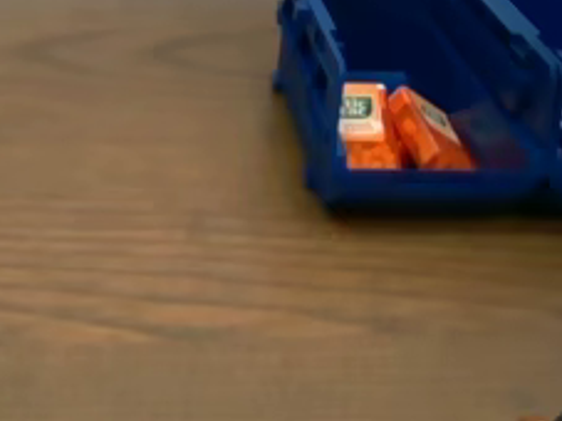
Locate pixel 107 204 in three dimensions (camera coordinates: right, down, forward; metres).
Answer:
(-0.086, -0.003, 0.387)

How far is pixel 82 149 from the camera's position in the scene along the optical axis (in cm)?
42.0

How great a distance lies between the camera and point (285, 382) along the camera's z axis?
1.036 feet

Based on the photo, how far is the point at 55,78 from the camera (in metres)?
0.478

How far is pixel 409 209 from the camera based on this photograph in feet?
1.358

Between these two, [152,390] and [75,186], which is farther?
[75,186]

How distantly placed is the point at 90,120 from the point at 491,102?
0.211m

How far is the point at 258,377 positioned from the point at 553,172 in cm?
17.2

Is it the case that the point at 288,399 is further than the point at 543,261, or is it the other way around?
the point at 543,261

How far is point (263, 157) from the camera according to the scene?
0.438 m

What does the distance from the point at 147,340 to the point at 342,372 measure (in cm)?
7.7

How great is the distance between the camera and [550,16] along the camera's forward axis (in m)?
0.513

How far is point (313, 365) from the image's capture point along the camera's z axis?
12.80 inches

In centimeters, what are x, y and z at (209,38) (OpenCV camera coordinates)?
(-5.0, -11.7, 54.2)

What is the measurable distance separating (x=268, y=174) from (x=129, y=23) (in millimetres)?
196

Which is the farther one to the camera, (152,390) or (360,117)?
(360,117)

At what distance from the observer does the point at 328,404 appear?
0.310 meters
